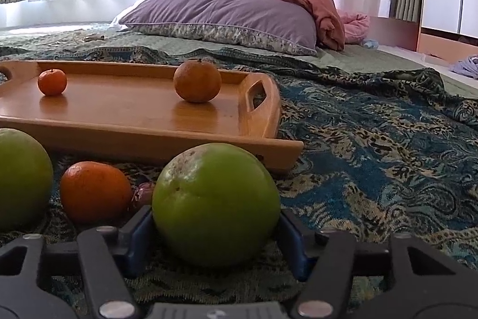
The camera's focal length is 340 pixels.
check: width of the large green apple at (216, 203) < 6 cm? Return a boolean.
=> true
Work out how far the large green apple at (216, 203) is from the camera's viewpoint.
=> 11.5 cm
